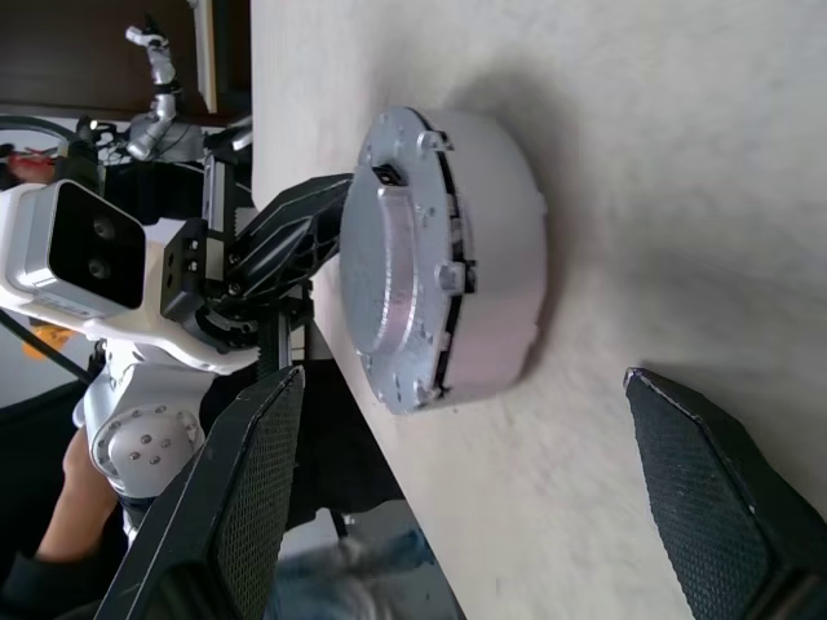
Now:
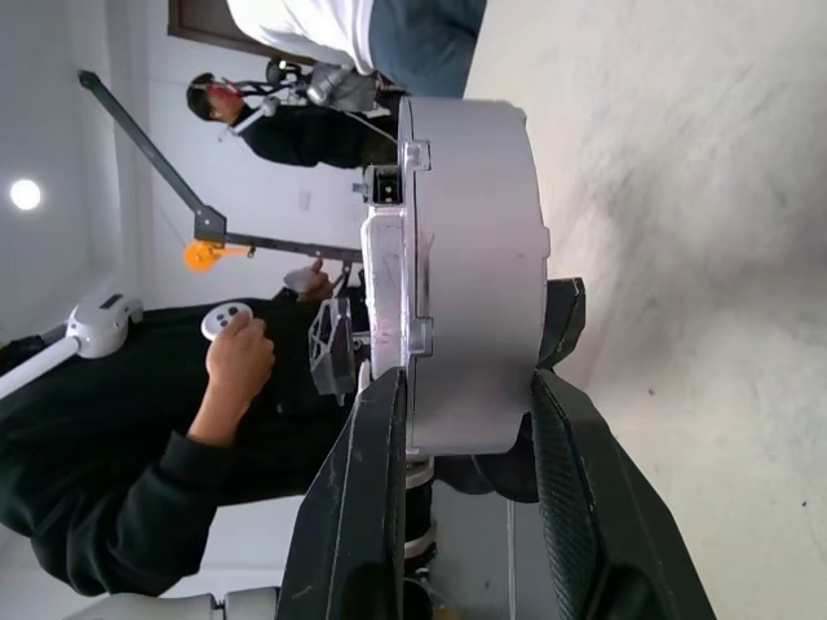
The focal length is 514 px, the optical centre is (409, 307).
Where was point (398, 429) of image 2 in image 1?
on the gripper
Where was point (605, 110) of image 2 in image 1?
[318, 111]
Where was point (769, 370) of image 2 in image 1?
hidden
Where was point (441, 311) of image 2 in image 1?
moved
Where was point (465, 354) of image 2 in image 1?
moved
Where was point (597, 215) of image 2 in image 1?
hidden
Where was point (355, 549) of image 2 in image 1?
on the gripper
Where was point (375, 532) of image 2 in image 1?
on the gripper
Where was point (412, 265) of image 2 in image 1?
moved
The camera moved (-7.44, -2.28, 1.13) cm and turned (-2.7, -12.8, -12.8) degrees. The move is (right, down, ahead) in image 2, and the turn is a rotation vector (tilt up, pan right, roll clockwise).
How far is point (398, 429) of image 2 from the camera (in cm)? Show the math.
In image 1: it moves with the camera, so can't triangulate
Estimated depth ≈ 8.1 cm
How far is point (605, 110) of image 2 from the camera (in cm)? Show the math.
In image 1: (318, 111)
Lens distortion: small
Without the rotation = (318, 111) rotated by (2.7, 12.8, 12.8) degrees = (481, 81)
Shift in x = 481 - 605 = -124 px
Pixels from centre = 481 - 409 = 72 px
Depth = (focal length * move right - pixels from centre * move ahead) / shift = (514 * (-7.44) - 72 * 1.13) / (-124) = (-3824.16 - 81.36) / (-124) = -3905.52 / (-124) = 31.5 cm
